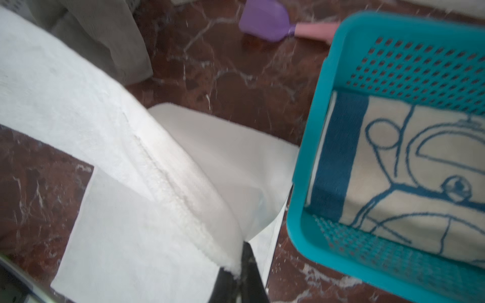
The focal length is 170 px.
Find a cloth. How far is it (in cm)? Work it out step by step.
Pixel: (398, 180)
Opposite edges: (393, 240), (424, 106)
Span in pixels = √((424 - 393)² + (240 - 106)²) = 138 px
Physical span ≈ 18.5 cm
Distance = focal length × physical span / span in pixels = 170 × 18.5 / 138 = 22.8 cm
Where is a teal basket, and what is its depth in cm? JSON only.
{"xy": [415, 60], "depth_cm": 21.3}
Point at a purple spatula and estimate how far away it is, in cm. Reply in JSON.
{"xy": [265, 19], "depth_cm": 31.0}
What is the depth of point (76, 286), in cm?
30.5
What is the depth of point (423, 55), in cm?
20.3
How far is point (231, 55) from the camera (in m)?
0.328
